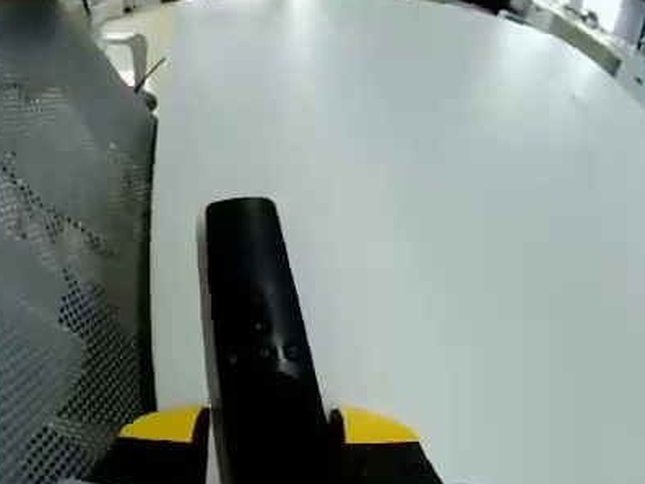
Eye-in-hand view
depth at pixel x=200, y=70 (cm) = 29.9
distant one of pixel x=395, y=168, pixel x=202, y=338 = pixel x=395, y=168
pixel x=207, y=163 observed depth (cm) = 21.1
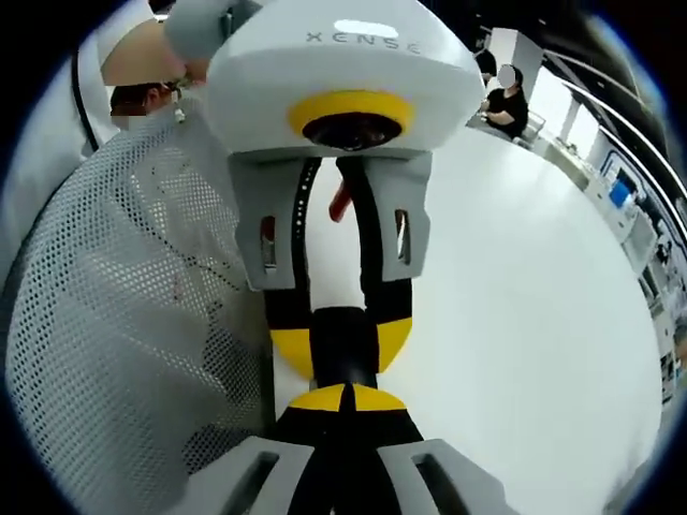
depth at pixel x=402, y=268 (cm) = 10.8
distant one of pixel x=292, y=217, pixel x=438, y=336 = pixel x=438, y=336
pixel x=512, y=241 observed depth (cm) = 23.9
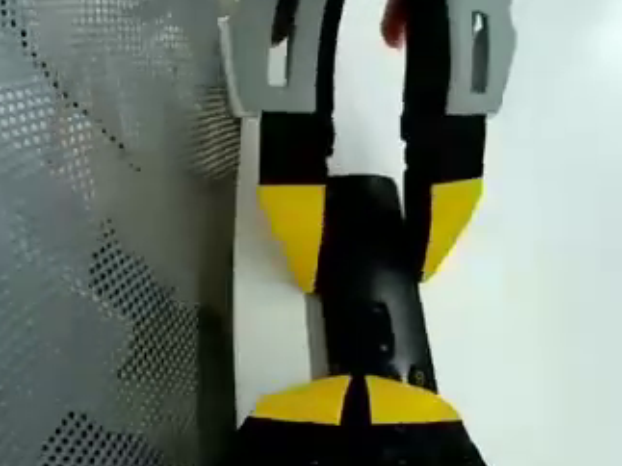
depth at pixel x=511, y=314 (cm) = 16.3
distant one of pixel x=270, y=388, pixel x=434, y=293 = pixel x=434, y=293
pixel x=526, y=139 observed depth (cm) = 21.0
